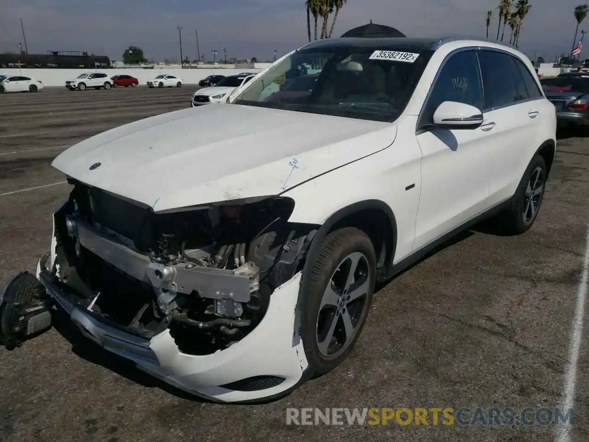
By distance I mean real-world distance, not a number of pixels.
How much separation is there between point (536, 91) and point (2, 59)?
222ft

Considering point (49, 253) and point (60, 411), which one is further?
point (49, 253)

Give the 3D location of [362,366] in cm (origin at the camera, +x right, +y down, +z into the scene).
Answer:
(42, 89, 307)

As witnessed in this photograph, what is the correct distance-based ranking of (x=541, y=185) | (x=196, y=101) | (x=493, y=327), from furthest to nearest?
1. (x=196, y=101)
2. (x=541, y=185)
3. (x=493, y=327)

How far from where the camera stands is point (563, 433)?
2562mm

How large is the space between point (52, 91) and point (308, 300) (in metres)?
47.0

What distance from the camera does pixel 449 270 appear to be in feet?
14.8

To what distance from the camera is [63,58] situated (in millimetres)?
65500

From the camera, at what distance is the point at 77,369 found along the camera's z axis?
3037 mm

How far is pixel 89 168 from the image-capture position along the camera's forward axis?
2.72 m

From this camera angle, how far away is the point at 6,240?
509 centimetres

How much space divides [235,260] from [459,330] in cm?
185

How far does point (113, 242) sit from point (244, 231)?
0.69 meters

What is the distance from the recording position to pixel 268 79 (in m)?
4.44

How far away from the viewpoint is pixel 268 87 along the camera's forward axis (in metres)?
4.32

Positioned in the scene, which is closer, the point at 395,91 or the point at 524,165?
the point at 395,91

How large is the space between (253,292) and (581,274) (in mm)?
3416

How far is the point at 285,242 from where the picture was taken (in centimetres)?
253

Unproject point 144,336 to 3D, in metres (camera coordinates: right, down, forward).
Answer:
(-0.71, 0.54, 2.37)

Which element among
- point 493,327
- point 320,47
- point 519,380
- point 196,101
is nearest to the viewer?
point 519,380

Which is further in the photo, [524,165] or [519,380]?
[524,165]

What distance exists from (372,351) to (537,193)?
3.25 m

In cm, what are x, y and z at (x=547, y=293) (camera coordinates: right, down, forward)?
(205, 58, 409)
